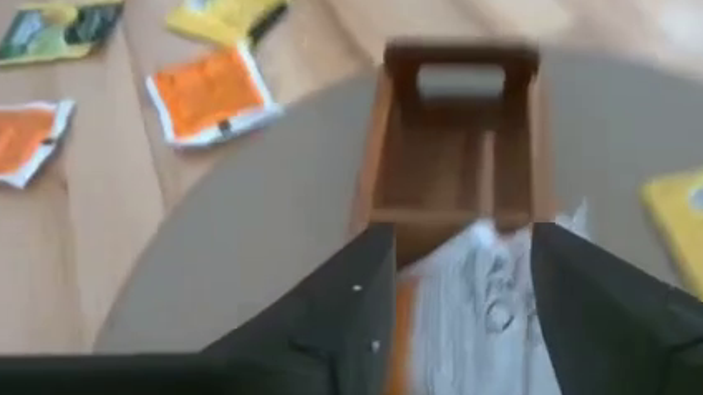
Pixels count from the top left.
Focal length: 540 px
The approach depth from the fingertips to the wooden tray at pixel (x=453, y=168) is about 152 millimetres.
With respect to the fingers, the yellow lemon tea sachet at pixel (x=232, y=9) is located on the left.
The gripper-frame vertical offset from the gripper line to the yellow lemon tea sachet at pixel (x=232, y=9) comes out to 18 millimetres up.
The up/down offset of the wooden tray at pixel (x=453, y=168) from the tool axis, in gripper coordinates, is 46 millimetres down.
